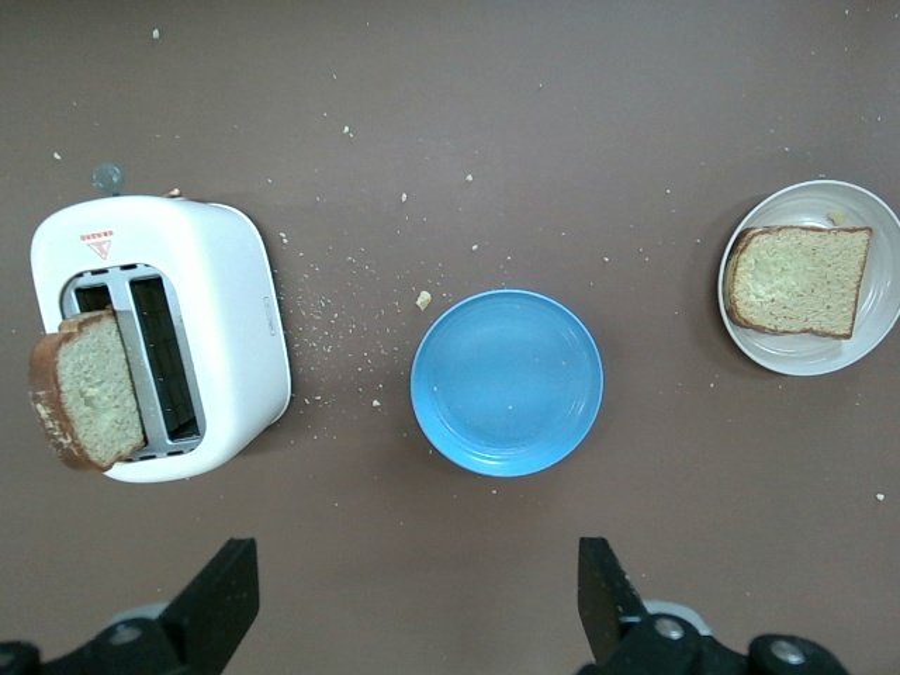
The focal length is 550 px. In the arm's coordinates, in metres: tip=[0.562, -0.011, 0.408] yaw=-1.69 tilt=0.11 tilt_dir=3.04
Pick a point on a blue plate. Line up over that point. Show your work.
Blue plate: at (506, 381)
Spot straight below the gripper: (443, 328)
Offset right in the image ≈ 0.066 m
Offset up in the image ≈ -0.060 m
Image right, in the arm's axes = (cos(yaw), sin(yaw)) = (cos(-1.69), sin(-1.69)) = (-0.119, -0.993)
Image up, in the arm's axes = (-sin(yaw), cos(yaw)) = (0.993, -0.119)
Move = offset right · image right + offset up · image up = 0.066 · (-0.119, -0.993) + (-0.060) · (0.993, -0.119) = (-0.067, -0.058) m
New position = tip + move = (0.562, -0.011) + (-0.067, -0.058) = (0.495, -0.069) m
Length of the move = √((-0.067)² + (-0.058)²) = 0.089 m
Lined up before moving (within 0.02 m)? 0.089 ≥ 0.02, so no
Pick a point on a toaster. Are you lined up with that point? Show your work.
Toaster: at (213, 311)
Spot straight below the gripper: (443, 328)
Offset right in the image ≈ -0.172 m
Offset up in the image ≈ 0.041 m
Image right, in the arm's axes = (cos(yaw), sin(yaw)) = (cos(-1.69), sin(-1.69)) = (-0.119, -0.993)
Image up, in the arm's axes = (-sin(yaw), cos(yaw)) = (0.993, -0.119)
Move = offset right · image right + offset up · image up = -0.172 · (-0.119, -0.993) + 0.041 · (0.993, -0.119) = (0.061, 0.166) m
New position = tip + move = (0.562, -0.011) + (0.061, 0.166) = (0.623, 0.155) m
Length of the move = √(0.061² + 0.166²) = 0.177 m
Lined up (within 0.02 m)? 0.177 ≥ 0.02, so no
